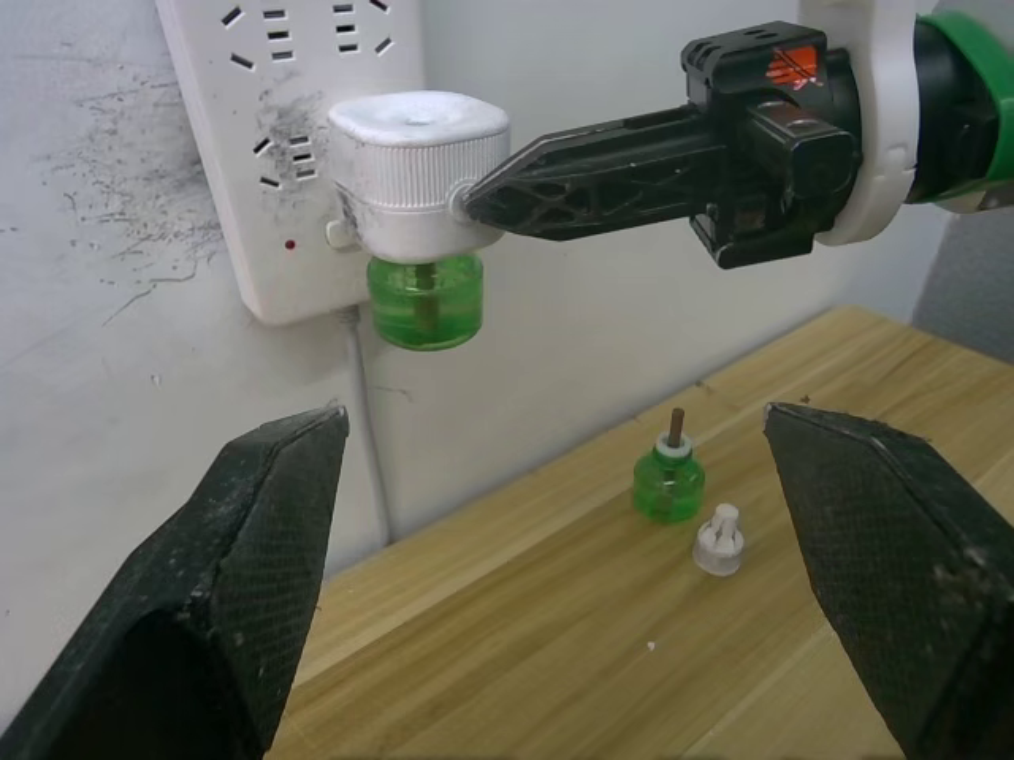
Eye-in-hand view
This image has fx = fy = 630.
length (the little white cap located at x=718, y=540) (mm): 40
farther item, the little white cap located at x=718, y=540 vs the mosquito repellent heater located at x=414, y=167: little white cap
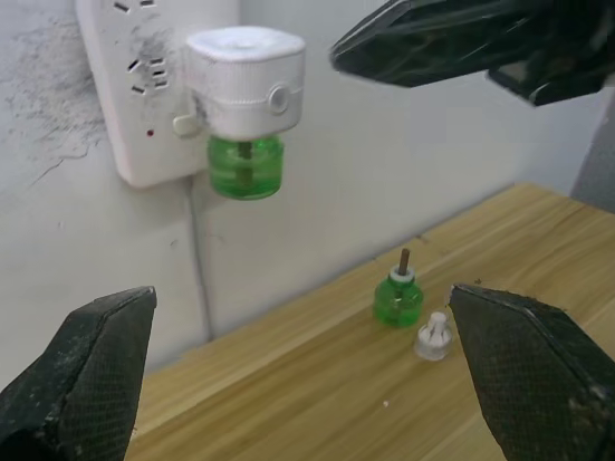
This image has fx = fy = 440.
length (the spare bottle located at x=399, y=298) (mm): 59
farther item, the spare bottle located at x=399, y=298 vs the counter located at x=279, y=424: spare bottle
